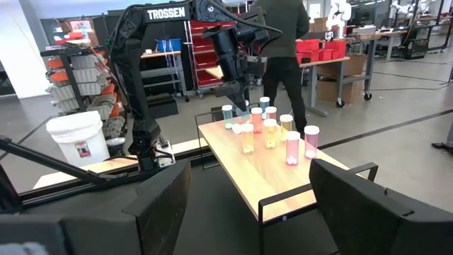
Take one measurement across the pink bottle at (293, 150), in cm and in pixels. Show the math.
Real span: about 6.4 cm
Edges: (293, 131), (293, 165)
Span in pixels = 165 - 131 = 34 px
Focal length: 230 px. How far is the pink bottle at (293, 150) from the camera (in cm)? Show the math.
Depth = focal length * real span / span in pixels = 230 * 6.4 / 34 = 43.3 cm
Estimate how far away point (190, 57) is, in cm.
426.5
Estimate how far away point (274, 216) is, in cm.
31.7
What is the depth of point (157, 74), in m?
4.177
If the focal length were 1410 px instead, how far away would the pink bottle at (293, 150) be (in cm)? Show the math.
Depth = focal length * real span / span in pixels = 1410 * 6.4 / 34 = 265.4 cm
